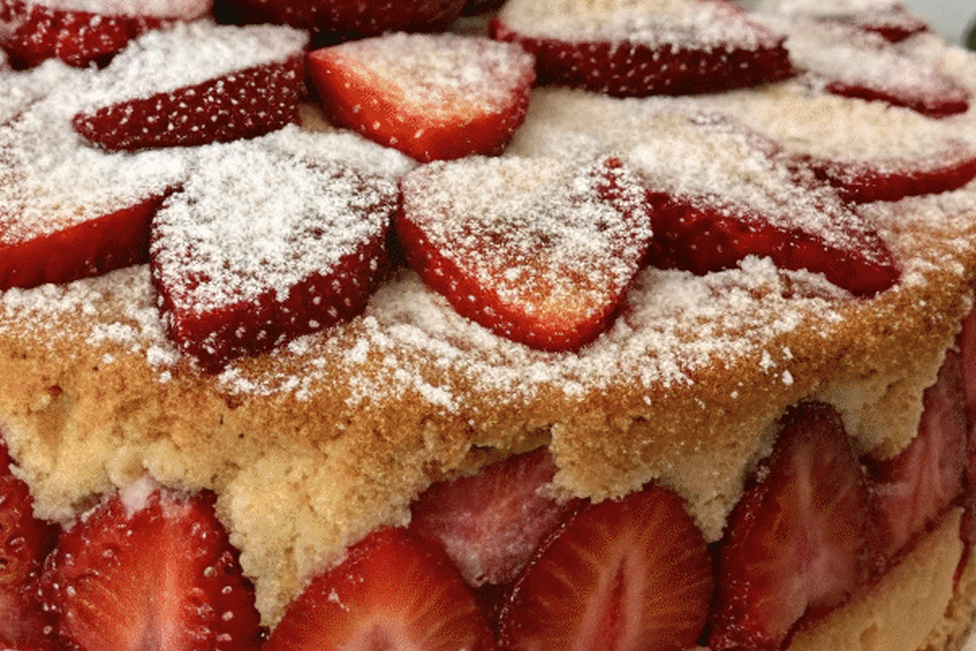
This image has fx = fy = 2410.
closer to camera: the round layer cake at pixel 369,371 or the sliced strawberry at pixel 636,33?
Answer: The round layer cake sits closer.
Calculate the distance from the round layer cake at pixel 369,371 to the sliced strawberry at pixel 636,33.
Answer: 4.1in or so.
